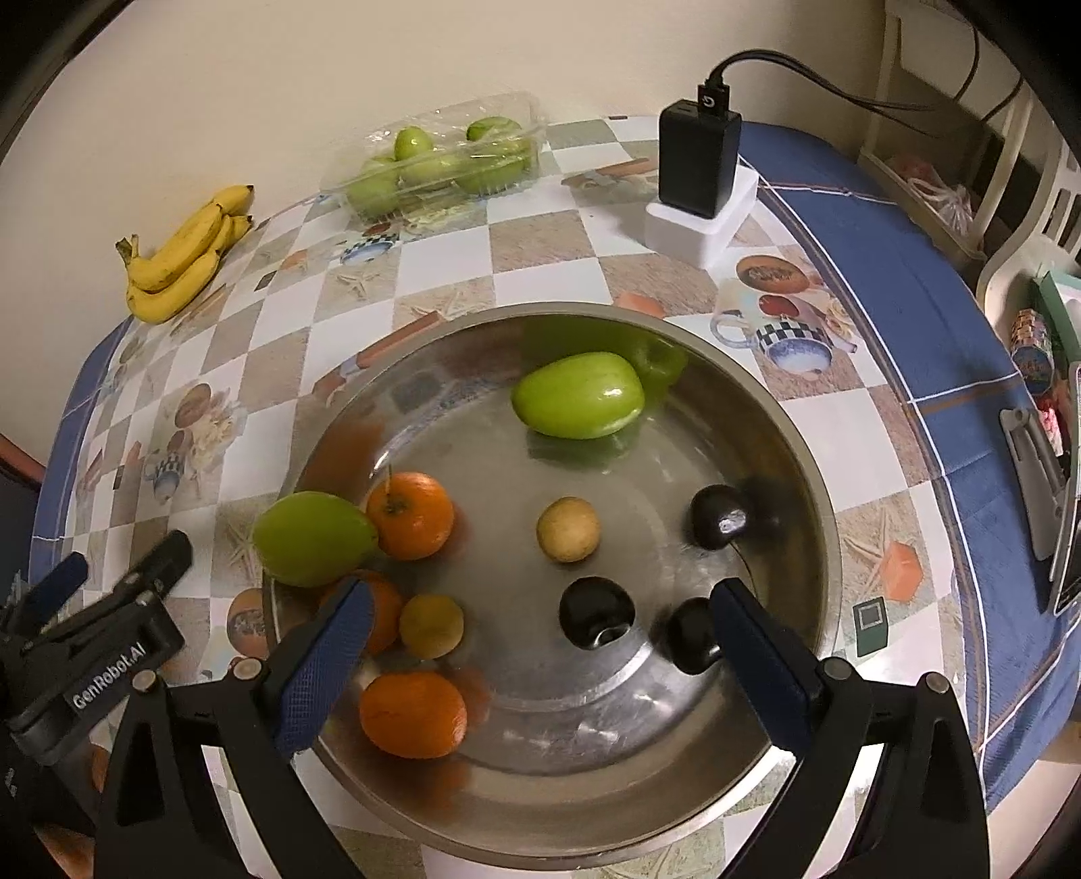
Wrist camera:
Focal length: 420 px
(1) If the small tan round fruit @ [568, 529] rolls and bumps the green mango, does the green mango get pushed left or right as the camera sees it?
Solution: left
(2) Taking image rows numbered from the bottom, is the row of the small tan round fruit @ [568, 529] minus the row of the black charger positive or negative?
Solution: negative
(3) Interpolating halfway from the small yellow fruit @ [431, 626] toward the black charger, is the new point to the right or left of where you started?
Solution: right
(4) If you covered the half of the photo that does show the green mango, which half would stay visible, left or right?
Solution: right
(5) Which half of the photo could be discarded by mistake without losing the part of the steel bowl @ [805, 474], right or left?
Solution: left
(6) If the black charger and the small yellow fruit @ [431, 626] were packed in a box in reverse order from how the photo shows them, which side would the small yellow fruit @ [431, 626] be on, left or right?
Solution: right
